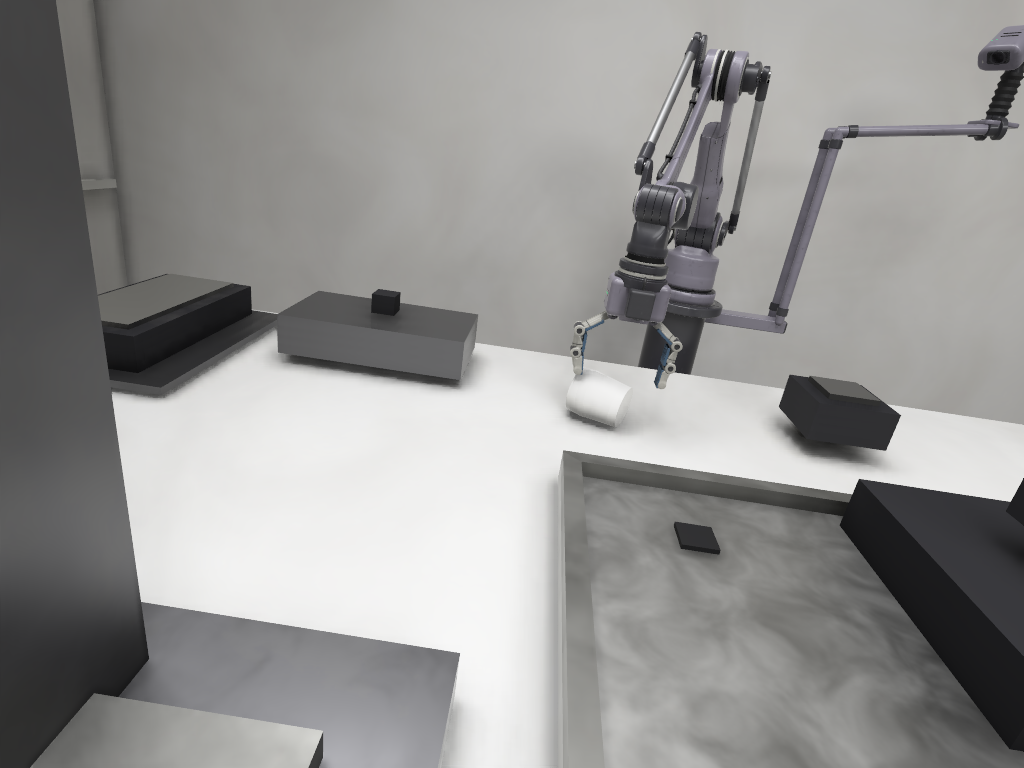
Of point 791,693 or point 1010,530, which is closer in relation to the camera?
point 791,693

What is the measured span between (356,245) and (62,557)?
53.91 inches

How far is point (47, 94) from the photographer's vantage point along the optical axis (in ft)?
0.717

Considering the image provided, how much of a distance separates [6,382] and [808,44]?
1.573 m

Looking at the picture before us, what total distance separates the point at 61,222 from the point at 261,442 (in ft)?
1.497

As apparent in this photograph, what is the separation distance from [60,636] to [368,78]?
1413mm

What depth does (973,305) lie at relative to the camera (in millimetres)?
1477

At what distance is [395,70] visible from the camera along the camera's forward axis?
1377 mm

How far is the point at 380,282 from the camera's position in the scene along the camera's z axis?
1570 millimetres

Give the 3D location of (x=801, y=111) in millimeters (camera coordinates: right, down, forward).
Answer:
(675, -635, 1345)

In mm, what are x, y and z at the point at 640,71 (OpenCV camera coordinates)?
(298, -725, 1339)

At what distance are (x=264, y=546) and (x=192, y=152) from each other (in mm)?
1366

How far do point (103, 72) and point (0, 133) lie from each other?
1628 millimetres

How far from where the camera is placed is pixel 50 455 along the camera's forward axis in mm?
246

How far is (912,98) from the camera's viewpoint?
4.328ft

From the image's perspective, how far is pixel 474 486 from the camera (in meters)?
0.632

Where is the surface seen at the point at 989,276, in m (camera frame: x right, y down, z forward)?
(1.198, -0.270, 1.449)

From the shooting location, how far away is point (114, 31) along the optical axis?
1390mm

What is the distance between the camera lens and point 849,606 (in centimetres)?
49.6

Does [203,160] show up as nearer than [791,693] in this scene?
No

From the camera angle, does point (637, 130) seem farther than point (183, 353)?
Yes

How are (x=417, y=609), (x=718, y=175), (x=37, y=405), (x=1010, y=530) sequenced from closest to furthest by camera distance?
(x=37, y=405) → (x=417, y=609) → (x=1010, y=530) → (x=718, y=175)

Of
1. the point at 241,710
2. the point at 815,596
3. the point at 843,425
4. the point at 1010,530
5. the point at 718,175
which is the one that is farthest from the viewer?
the point at 718,175
